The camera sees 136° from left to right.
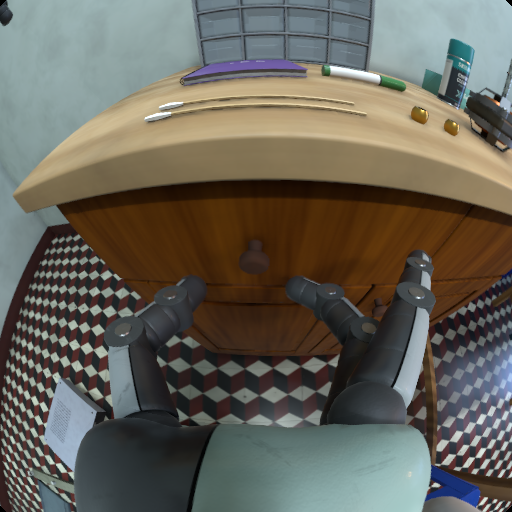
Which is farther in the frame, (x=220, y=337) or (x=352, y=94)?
(x=220, y=337)

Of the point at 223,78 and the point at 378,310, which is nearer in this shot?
the point at 223,78

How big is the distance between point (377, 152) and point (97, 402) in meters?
1.109

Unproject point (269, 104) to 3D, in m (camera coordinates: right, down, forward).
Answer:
(0.008, -0.090, 0.106)

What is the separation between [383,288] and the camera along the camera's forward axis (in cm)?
24.4

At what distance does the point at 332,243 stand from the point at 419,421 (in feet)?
3.043

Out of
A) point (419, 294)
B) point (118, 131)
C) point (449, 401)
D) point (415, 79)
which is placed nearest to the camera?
point (419, 294)

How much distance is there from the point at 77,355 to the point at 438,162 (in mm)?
1246

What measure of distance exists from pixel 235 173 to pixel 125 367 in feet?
0.329

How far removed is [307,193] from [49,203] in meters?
0.205

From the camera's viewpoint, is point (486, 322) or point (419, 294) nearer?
point (419, 294)

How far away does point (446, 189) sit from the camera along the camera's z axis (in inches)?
3.69

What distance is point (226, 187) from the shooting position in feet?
0.438

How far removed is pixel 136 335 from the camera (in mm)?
79

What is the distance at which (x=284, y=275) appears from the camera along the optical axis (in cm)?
22.4

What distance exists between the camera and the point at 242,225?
0.536 feet

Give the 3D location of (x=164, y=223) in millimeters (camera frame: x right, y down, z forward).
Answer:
(-75, -27, 164)

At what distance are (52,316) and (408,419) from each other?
1.791 meters

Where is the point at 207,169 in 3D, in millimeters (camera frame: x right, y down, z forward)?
(-25, -44, 102)

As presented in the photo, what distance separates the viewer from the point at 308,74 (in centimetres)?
21.3

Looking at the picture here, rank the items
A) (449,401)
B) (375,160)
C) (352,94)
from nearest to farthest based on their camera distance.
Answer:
1. (375,160)
2. (352,94)
3. (449,401)

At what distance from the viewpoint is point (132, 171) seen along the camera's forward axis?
0.101m

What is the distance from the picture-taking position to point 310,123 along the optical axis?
9.2cm
